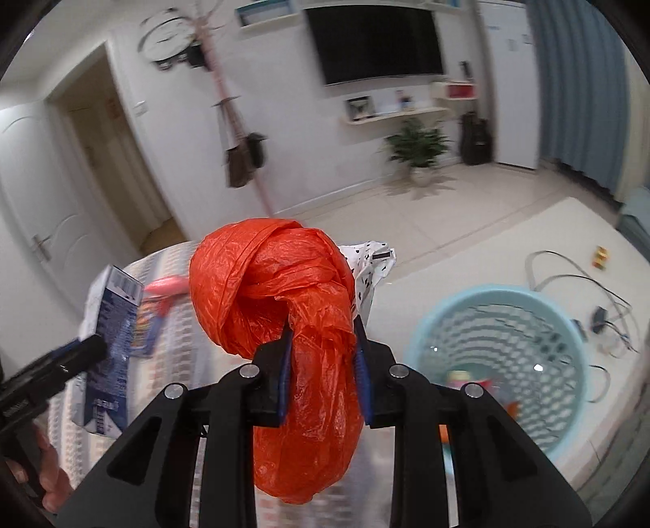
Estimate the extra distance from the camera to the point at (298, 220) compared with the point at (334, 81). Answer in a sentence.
The depth offset of the point at (298, 220) relative to the point at (334, 81) is 0.51 m.

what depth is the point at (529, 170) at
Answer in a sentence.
Looking through the camera, the point at (529, 170) is about 1.70 m away.

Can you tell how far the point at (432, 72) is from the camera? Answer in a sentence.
The range from the camera to the point at (432, 72) is 1.42 m.

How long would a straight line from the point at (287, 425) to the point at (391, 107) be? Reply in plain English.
Straight-line distance, the point at (287, 425) to the point at (391, 107): 2.05 m.

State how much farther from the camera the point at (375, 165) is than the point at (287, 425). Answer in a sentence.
Relative to the camera, the point at (375, 165) is deeper than the point at (287, 425) by 1.78 m.

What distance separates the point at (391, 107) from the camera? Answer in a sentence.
The estimated depth of the point at (391, 107) from the camera is 1.60 m.

